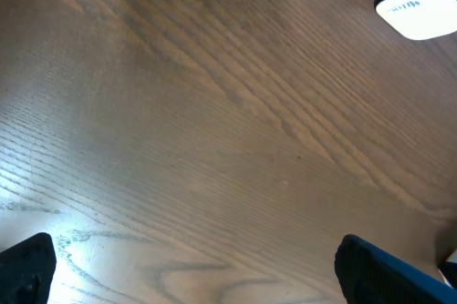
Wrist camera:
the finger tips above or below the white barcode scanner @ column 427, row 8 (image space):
below
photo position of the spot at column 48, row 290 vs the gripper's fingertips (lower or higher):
lower
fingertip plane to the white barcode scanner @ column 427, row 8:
28 centimeters
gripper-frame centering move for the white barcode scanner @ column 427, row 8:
25 centimeters right, then 7 centimeters up
